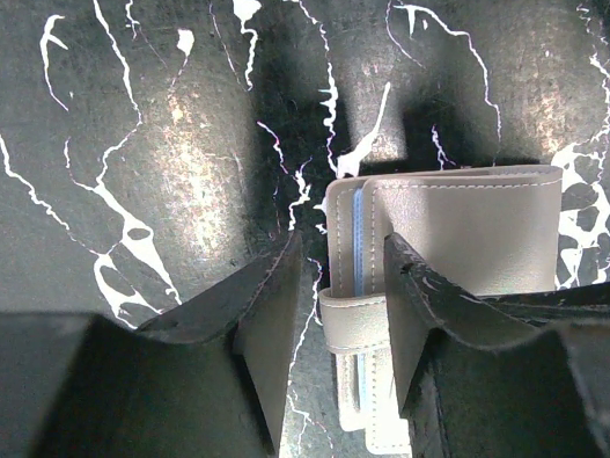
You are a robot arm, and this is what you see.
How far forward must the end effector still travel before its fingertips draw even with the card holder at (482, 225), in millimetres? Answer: ~7 millimetres
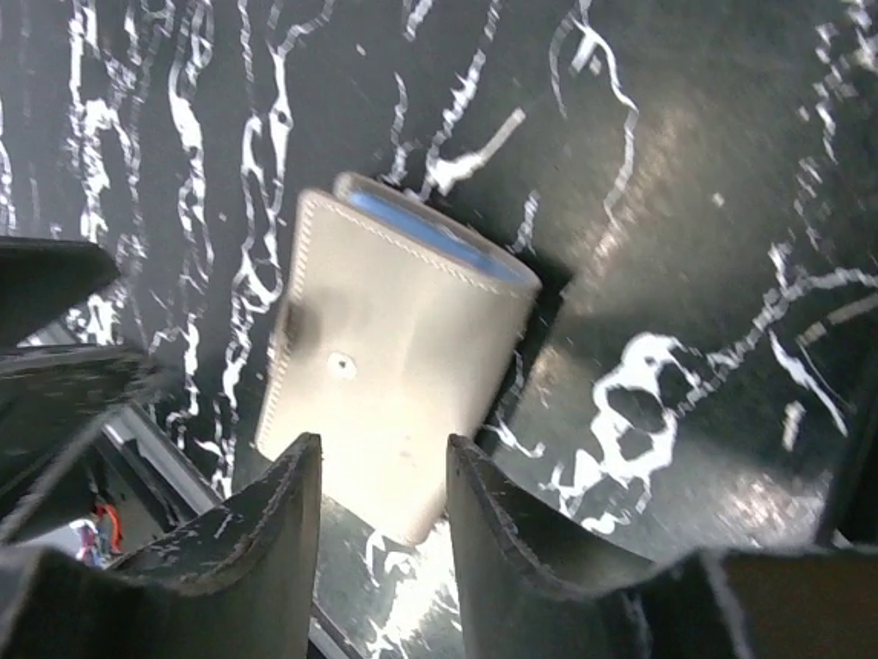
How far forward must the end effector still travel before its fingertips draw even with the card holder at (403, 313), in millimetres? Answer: ~44 millimetres
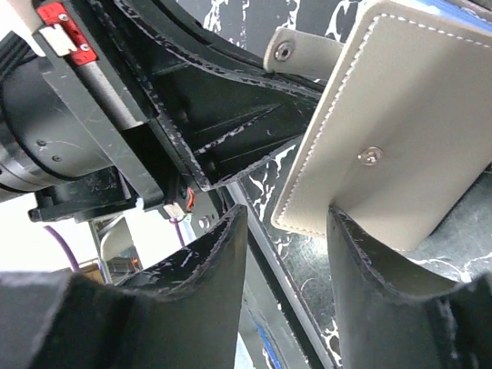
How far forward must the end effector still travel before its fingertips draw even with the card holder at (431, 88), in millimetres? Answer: ~12 millimetres
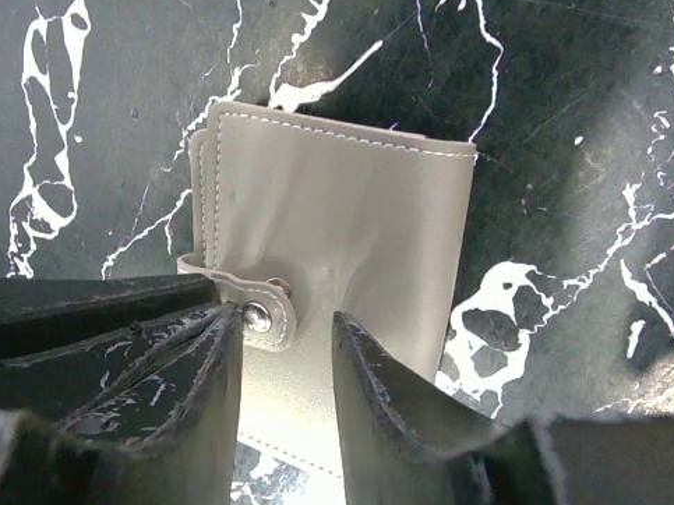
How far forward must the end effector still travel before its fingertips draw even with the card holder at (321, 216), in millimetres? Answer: ~23 millimetres
